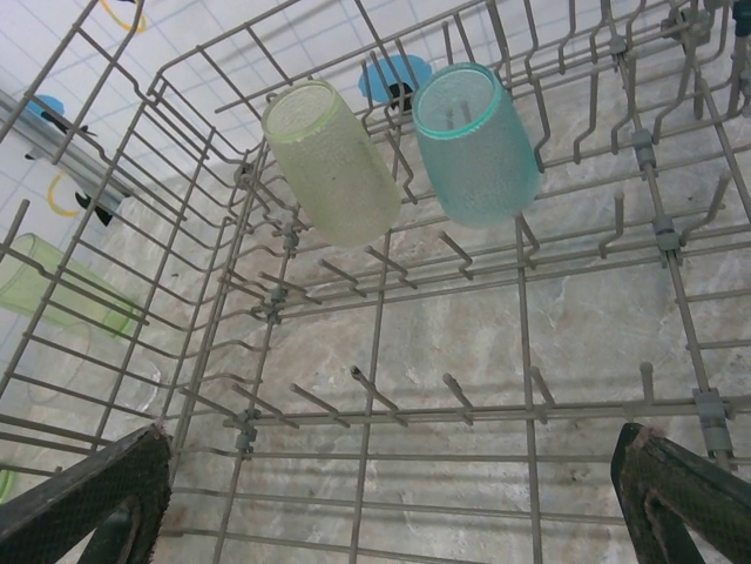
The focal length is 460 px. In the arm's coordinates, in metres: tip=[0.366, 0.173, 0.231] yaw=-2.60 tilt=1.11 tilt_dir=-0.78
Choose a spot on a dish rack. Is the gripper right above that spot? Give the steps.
Dish rack: at (384, 400)
Going straight down, the gripper lands at: (567, 541)
Offset right in the picture ≈ -0.110 m
Offset up in the picture ≈ 0.097 m
Picture right, in the arm's axes = (cos(yaw), sin(yaw)) = (cos(-2.60), sin(-2.60)) = (-0.857, -0.516)
Picture up, in the arm's axes = (-sin(yaw), cos(yaw)) = (0.516, -0.857)
Move = offset right · picture right + offset up · picture up = -0.110 · (-0.857, -0.516) + 0.097 · (0.516, -0.857) = (0.144, -0.026) m
Goal = tip + move = (0.366, 0.173) + (0.144, -0.026) = (0.510, 0.147) m
Length of the move = √(0.144² + (-0.026)²) = 0.146 m
Lined up (within 0.02 m)? 0.146 ≥ 0.02, so no
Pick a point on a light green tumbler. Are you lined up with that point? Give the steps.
Light green tumbler: at (337, 175)
Going straight down, the gripper lands at: (567, 541)
Offset right in the picture ≈ -0.086 m
Offset up in the picture ≈ 0.214 m
Picture right, in the arm's axes = (cos(yaw), sin(yaw)) = (cos(-2.60), sin(-2.60)) = (-0.857, -0.516)
Picture up, in the arm's axes = (-sin(yaw), cos(yaw)) = (0.516, -0.857)
Move = offset right · picture right + offset up · picture up = -0.086 · (-0.857, -0.516) + 0.214 · (0.516, -0.857) = (0.184, -0.139) m
Goal = tip + move = (0.366, 0.173) + (0.184, -0.139) = (0.550, 0.034) m
Length of the move = √(0.184² + (-0.139)²) = 0.231 m
Lined up (within 0.02 m)? 0.231 ≥ 0.02, so no
